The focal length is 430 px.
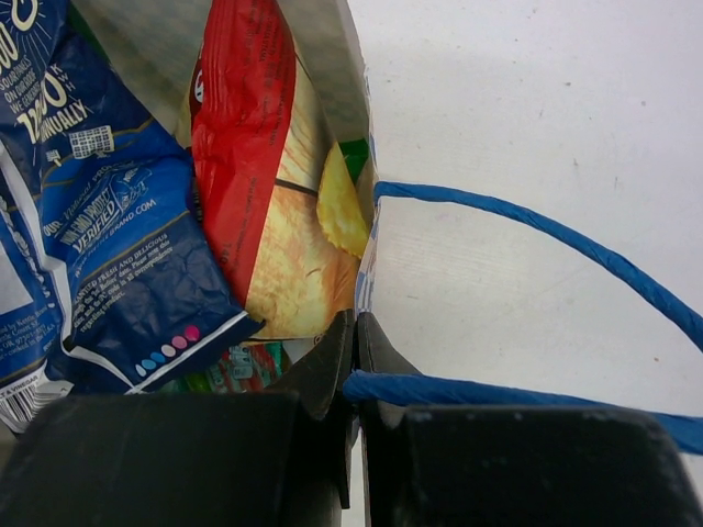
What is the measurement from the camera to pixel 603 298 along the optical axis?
409mm

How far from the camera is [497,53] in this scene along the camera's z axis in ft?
1.42

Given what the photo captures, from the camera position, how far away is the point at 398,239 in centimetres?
41.9

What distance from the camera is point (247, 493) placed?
0.03m

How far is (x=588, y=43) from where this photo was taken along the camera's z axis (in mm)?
437

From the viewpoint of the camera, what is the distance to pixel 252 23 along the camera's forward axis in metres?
0.17

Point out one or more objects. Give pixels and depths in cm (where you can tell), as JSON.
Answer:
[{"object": "bag", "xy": [549, 235]}, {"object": "blue pack", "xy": [100, 220], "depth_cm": 17.4}, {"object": "green packet", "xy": [221, 368]}, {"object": "red packet", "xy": [247, 154], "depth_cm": 16.8}]

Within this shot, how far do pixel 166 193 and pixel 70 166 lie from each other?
41 millimetres

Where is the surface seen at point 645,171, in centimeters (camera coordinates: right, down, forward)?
(27.9, -9.7, 41.8)

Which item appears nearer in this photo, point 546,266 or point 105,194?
point 105,194

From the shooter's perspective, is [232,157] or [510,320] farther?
[510,320]

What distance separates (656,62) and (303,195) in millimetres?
456

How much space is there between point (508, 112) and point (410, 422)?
0.45 meters

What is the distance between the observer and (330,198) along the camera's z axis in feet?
0.57

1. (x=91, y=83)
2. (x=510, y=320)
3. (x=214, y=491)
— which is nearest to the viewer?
(x=214, y=491)

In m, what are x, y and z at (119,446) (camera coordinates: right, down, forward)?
(-0.018, 0.013, 0.032)

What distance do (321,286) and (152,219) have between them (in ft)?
0.23

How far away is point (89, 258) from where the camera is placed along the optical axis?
0.17m
